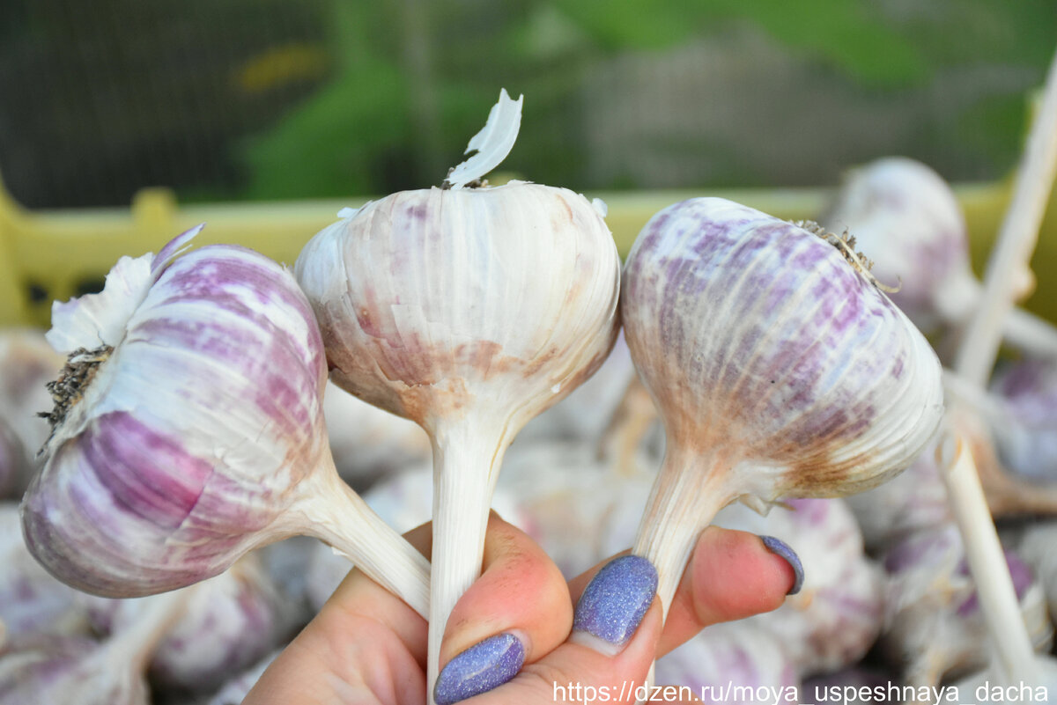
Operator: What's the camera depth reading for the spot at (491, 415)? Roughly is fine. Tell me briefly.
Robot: 22 centimeters from the camera.
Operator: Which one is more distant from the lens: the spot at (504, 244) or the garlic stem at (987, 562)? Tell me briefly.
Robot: That's the garlic stem at (987, 562).
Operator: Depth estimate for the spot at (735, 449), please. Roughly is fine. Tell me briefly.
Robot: It's about 21 centimeters away.
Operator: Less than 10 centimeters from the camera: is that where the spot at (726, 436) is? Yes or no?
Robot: No
